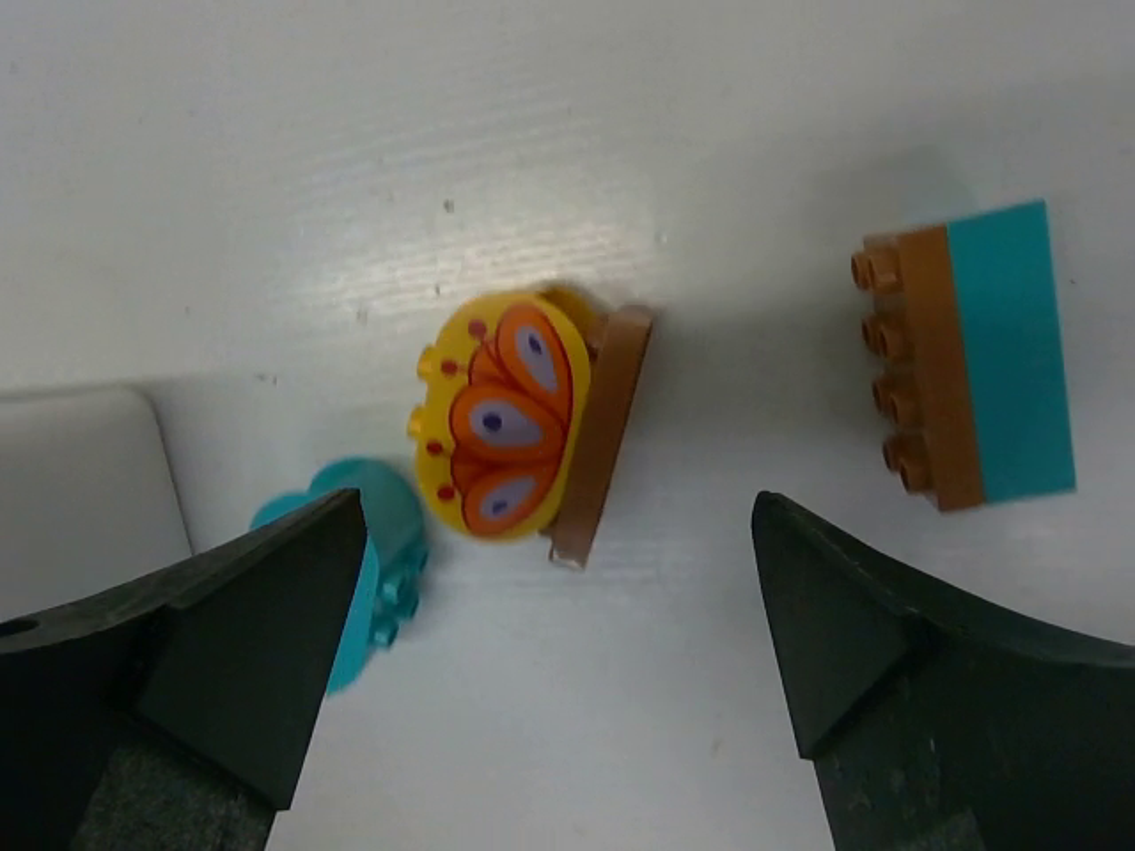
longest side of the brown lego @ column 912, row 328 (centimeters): 6.1
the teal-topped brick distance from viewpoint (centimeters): 14.0
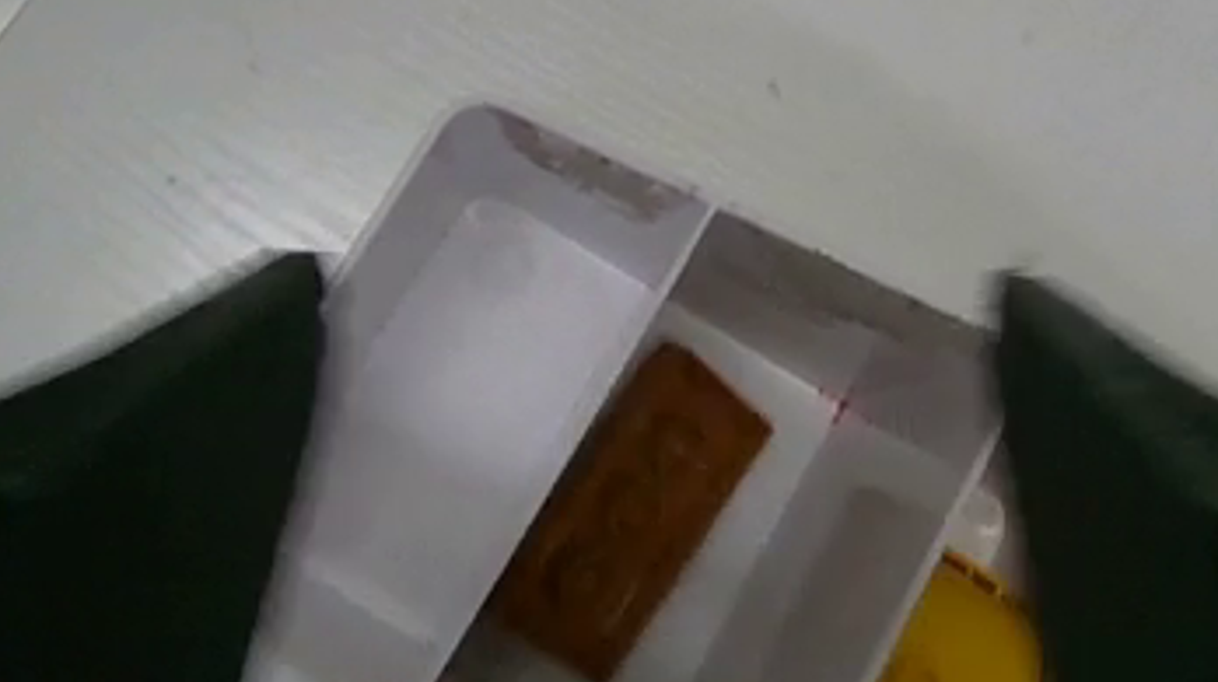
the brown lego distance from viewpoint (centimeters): 28.2
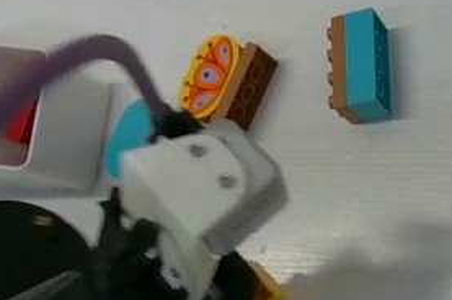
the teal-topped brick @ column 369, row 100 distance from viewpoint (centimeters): 39.0
